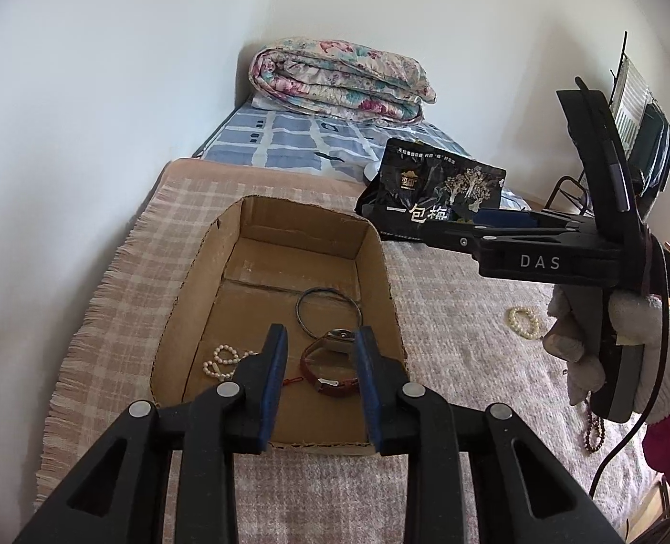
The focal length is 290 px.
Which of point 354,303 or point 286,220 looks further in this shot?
point 286,220

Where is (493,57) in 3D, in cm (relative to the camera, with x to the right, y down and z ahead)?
(97.8, -126.4, 121.9)

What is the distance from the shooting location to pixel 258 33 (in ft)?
3.287

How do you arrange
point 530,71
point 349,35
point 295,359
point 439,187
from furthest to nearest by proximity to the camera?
point 530,71 > point 349,35 > point 439,187 > point 295,359

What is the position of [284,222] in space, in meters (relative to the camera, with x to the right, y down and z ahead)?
(-0.061, -0.060, 0.351)

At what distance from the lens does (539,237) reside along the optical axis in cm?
12.6

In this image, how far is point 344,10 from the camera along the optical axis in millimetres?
1037

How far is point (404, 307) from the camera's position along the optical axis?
1.113 feet

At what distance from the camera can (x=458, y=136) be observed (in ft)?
5.217

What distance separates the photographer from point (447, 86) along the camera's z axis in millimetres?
1364

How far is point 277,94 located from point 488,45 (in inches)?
52.82

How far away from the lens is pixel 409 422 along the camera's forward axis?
0.227 feet

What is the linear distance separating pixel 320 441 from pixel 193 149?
2.135 feet

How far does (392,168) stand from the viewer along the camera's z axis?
37.5cm

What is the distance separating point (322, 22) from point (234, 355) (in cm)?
156.4

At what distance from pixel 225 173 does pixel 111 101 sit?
26.4 centimetres

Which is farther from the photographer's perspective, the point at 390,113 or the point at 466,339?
the point at 390,113

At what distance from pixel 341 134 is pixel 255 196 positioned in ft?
2.103

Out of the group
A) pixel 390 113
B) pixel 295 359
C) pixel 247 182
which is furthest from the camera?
pixel 390 113

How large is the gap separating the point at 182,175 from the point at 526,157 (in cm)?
219.8

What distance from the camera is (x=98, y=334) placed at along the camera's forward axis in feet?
0.683

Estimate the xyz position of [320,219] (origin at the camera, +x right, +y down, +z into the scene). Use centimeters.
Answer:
(-1.7, -6.3, 34.8)
